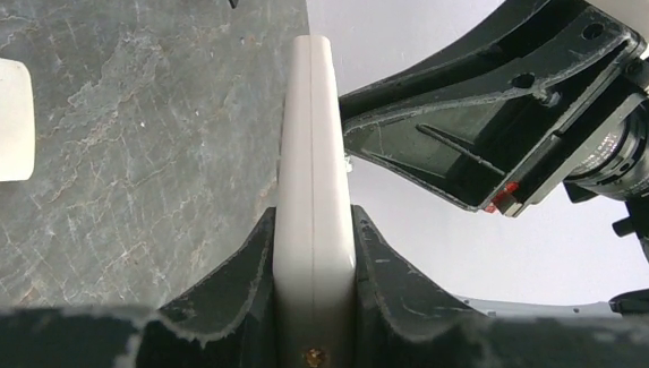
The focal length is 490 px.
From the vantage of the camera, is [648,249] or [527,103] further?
[648,249]

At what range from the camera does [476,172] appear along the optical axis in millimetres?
228

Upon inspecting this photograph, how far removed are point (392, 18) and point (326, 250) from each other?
67.7 cm

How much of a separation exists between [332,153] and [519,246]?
746mm

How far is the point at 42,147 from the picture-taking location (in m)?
0.216

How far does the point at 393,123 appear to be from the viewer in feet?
0.665

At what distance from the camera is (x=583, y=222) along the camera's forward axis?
76.4 cm

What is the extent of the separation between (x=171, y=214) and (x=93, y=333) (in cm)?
29.9

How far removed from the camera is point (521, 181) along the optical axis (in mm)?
231

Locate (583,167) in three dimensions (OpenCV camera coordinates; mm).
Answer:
(128, -9, 241)

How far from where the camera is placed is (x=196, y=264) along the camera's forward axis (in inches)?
13.95

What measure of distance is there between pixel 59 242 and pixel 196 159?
14.3 cm

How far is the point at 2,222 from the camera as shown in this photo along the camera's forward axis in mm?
196

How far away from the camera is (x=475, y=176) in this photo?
229mm

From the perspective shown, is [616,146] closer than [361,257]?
No

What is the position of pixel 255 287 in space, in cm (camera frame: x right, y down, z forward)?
(-1.2, 1.8, 8.7)

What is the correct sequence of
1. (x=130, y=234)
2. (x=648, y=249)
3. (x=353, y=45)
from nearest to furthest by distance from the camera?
(x=130, y=234), (x=648, y=249), (x=353, y=45)

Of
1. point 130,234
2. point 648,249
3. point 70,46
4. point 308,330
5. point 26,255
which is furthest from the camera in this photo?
point 648,249

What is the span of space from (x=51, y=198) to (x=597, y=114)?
0.800 feet

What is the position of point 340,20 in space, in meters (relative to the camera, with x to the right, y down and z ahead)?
(0.024, -0.247, 0.726)

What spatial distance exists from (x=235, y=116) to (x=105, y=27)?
178 mm

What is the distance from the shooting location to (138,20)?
288 mm

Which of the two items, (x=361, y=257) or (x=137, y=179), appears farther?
(x=137, y=179)
